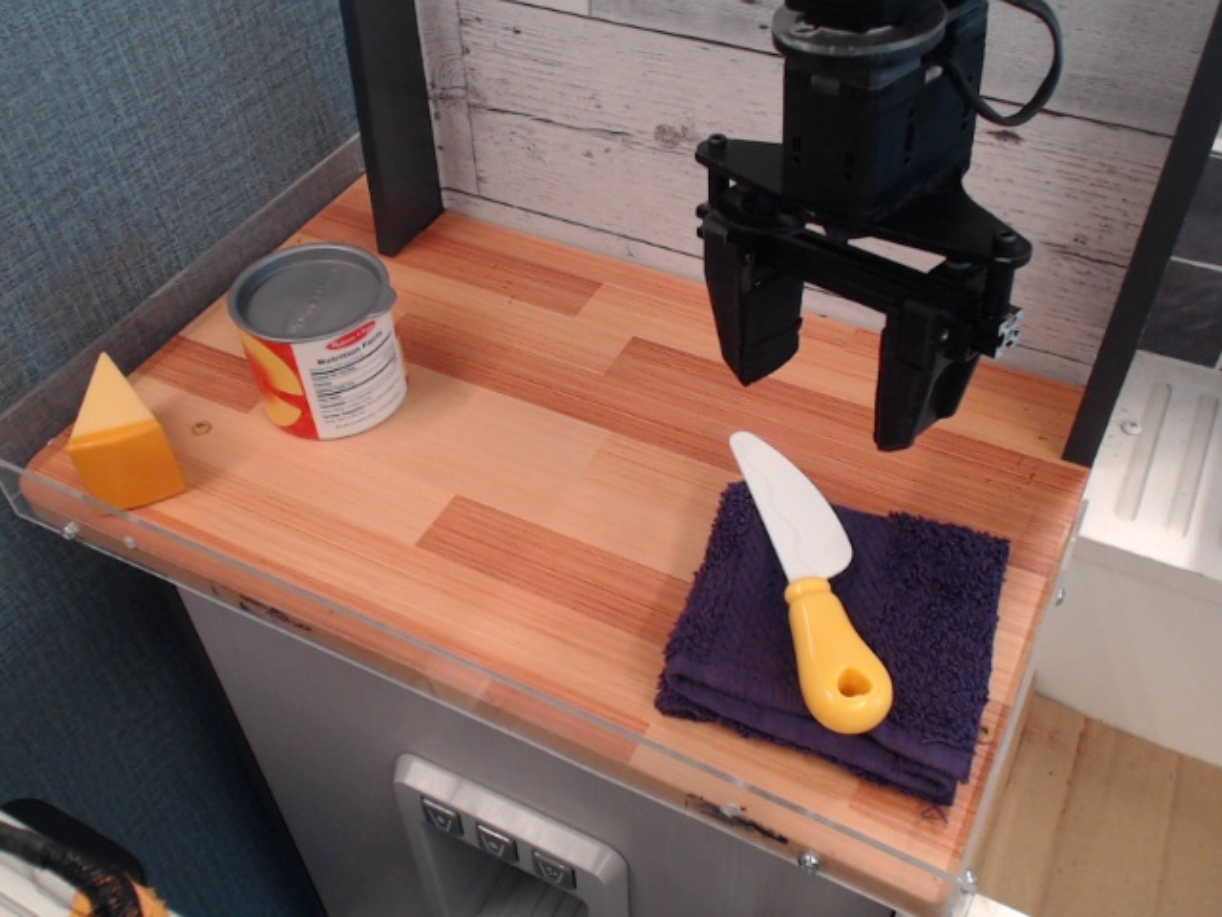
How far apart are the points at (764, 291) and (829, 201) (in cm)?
5.2
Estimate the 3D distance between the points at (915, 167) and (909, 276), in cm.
2.8
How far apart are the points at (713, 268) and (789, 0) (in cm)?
8.3
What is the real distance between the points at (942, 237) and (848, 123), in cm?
3.5
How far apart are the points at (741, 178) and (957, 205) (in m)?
0.058
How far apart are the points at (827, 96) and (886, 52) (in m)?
0.021
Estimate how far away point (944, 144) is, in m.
0.295
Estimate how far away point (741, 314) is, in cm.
33.4
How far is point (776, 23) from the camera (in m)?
0.273
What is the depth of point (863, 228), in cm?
28.8
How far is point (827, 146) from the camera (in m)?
0.283
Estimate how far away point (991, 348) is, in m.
0.285
